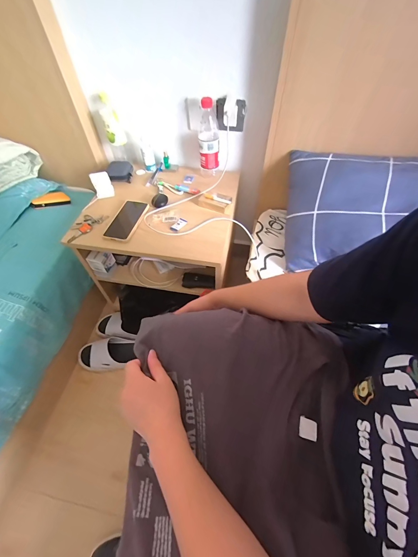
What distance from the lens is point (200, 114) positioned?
74.8cm

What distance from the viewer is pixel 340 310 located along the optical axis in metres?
0.338

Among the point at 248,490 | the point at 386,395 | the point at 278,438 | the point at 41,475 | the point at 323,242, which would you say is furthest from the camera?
the point at 41,475

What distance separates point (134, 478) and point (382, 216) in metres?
0.732

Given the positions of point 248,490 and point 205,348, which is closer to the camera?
point 248,490

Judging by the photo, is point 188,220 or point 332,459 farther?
point 188,220

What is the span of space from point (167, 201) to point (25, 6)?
1.770ft

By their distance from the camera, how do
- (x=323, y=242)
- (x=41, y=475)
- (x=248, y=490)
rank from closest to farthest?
(x=248, y=490)
(x=323, y=242)
(x=41, y=475)

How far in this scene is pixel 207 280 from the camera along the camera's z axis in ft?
2.596

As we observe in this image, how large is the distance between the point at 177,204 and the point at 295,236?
362mm

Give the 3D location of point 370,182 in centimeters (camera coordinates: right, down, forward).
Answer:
(41.8, -24.9, 64.1)

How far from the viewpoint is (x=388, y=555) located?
0.219 metres

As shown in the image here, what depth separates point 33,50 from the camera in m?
0.645

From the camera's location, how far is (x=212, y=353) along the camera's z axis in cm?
39.2

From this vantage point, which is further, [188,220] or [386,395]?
[188,220]

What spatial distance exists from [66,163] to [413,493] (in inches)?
46.04

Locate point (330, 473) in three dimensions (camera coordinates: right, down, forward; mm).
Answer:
(156, 250, 316)

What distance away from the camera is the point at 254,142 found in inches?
31.81

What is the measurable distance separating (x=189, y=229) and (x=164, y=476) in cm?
53.8

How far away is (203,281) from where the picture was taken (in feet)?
2.592

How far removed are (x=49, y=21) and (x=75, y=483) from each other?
1264 millimetres

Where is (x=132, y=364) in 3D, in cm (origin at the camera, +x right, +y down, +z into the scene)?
(-11.6, 13.1, 37.3)

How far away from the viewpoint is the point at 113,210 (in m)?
0.764
